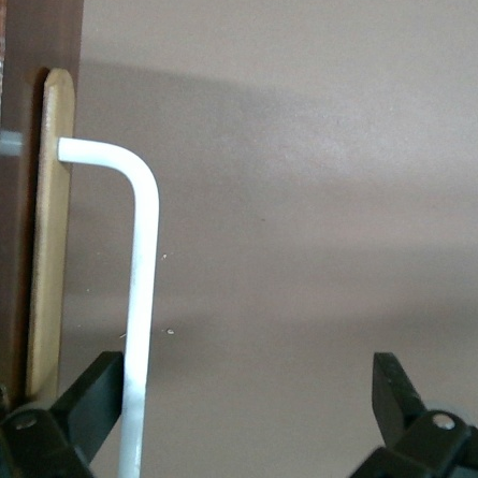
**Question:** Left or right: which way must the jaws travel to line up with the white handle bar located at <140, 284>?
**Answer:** left

